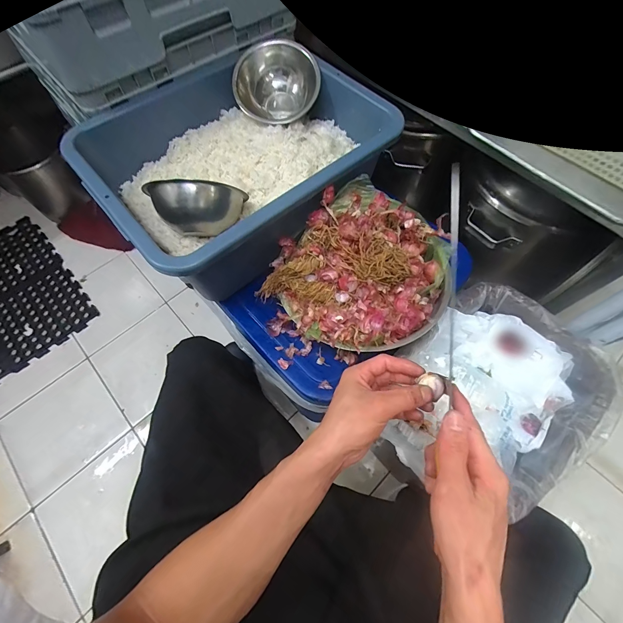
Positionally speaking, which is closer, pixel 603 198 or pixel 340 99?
pixel 603 198

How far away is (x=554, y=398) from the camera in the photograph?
532 mm

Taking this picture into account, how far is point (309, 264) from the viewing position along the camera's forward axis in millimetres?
489

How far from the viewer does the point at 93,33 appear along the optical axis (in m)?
0.483

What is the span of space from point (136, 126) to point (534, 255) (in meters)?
0.902

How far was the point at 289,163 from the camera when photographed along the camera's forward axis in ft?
1.912

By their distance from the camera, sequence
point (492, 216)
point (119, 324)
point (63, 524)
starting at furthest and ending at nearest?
point (119, 324) → point (63, 524) → point (492, 216)

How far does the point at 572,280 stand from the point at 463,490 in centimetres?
58.5

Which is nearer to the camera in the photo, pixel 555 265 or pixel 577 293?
pixel 577 293

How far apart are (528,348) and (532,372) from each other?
38 millimetres

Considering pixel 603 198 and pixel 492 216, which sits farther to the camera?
pixel 492 216

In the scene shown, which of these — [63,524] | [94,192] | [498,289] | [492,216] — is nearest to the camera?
[94,192]

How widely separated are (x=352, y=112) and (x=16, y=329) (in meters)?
1.306

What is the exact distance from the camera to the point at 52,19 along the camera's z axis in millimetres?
442

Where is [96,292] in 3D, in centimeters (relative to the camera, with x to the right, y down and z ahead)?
(-80.3, -7.3, 117.1)

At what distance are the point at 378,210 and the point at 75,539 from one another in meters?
1.170

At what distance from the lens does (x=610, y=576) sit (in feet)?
2.541

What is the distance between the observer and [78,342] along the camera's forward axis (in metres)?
1.085

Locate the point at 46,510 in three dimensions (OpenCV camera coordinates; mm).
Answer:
(-743, 558, 876)

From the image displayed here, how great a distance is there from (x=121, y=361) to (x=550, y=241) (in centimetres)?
124.4

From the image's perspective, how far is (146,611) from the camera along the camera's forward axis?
26.3cm

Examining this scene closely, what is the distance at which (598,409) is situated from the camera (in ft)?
1.551

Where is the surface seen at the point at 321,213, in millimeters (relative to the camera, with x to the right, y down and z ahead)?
(16, -163, 520)
